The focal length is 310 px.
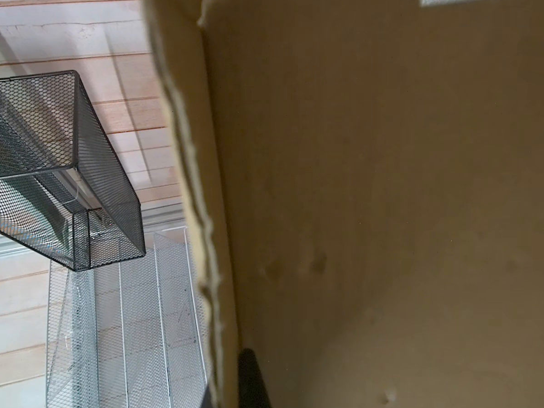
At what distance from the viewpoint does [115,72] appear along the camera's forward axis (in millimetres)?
364

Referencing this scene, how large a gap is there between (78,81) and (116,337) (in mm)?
501

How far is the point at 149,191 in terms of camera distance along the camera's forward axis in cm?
64.2

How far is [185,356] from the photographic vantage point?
617 mm

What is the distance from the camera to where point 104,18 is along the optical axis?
0.996 feet

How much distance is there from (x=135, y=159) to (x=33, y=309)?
0.395 m

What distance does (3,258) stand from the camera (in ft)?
2.035

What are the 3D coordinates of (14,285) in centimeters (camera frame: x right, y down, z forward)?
(-56.4, 16.8, 60.9)

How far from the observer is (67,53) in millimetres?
324

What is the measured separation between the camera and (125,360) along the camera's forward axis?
58.6 cm

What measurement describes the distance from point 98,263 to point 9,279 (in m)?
0.278

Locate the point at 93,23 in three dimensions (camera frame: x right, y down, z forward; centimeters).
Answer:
(-19.5, -18.4, 30.5)

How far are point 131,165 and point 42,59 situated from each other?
0.788 feet

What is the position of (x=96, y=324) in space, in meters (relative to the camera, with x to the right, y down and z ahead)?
(-0.363, 0.231, 0.596)

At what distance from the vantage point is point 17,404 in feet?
1.799

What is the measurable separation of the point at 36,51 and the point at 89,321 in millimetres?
486

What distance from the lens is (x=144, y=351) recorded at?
602mm

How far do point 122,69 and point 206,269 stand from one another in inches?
14.98
